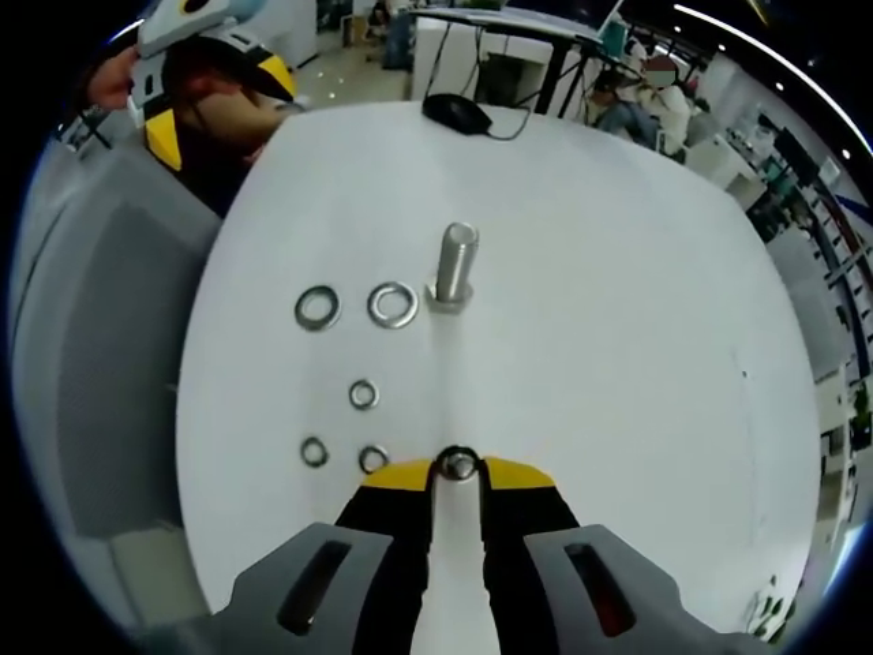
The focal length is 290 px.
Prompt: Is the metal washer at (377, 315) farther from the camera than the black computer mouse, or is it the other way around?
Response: The black computer mouse.

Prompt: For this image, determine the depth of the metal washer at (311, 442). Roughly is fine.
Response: Approximately 157 mm.

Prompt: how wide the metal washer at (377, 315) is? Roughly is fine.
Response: Approximately 36 mm.

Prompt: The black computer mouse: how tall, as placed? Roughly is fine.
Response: Approximately 33 mm.

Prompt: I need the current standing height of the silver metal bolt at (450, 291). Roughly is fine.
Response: Approximately 67 mm.

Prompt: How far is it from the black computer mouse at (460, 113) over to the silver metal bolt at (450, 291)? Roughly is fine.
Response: Approximately 281 mm.

